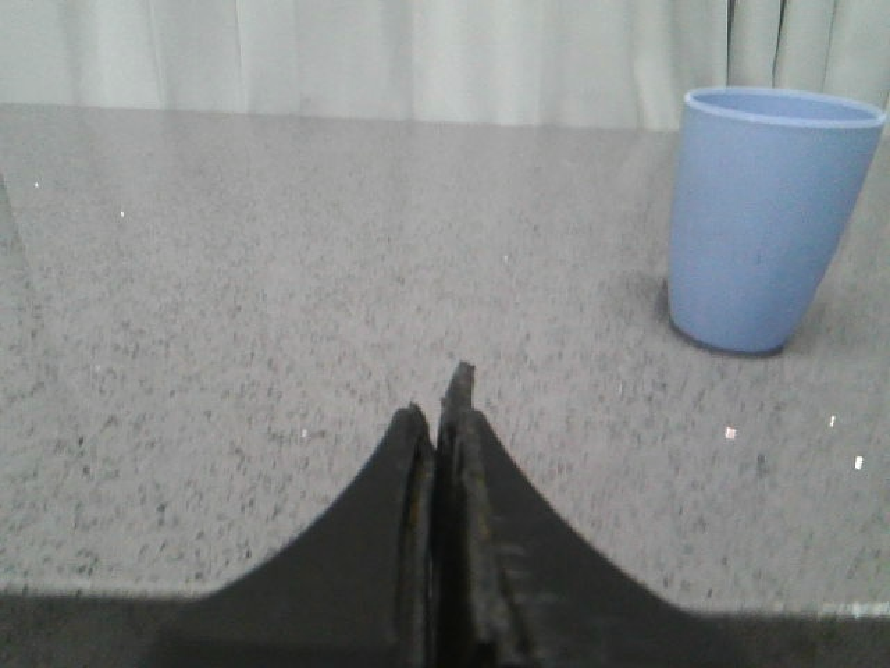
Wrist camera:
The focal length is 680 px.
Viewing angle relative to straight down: 61 degrees
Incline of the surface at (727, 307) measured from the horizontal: 82 degrees
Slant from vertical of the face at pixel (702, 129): 5 degrees
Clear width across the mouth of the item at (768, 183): 74 mm
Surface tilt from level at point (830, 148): 85 degrees
